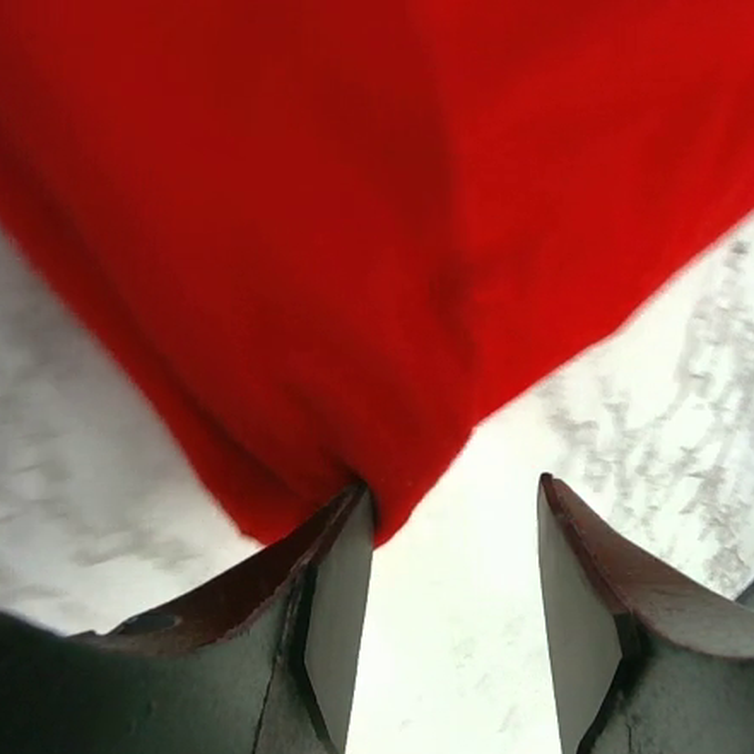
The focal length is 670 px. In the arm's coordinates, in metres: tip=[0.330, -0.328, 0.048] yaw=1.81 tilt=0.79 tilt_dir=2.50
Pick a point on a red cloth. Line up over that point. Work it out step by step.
Red cloth: pixel (337, 221)
Where the gripper would land: (396, 461)
Error right in the image ≈ -0.008 m
Error up in the image ≈ 0.057 m
Image right, in the arm's axes = (cos(yaw), sin(yaw)) = (cos(1.81), sin(1.81)) = (-0.237, 0.972)
Image up, in the arm's axes = (-sin(yaw), cos(yaw)) = (-0.972, -0.237)
Move = error right × image right + error up × image up = -0.008 × (-0.237, 0.972) + 0.057 × (-0.972, -0.237) = (-0.054, -0.021) m
New position = tip + move = (0.330, -0.328) + (-0.054, -0.021) = (0.276, -0.349) m
Distance to move = √((-0.054)² + (-0.021)²) = 0.058 m
Lined up to begin with (within 0.02 m)? 0.058 ≥ 0.02, so no
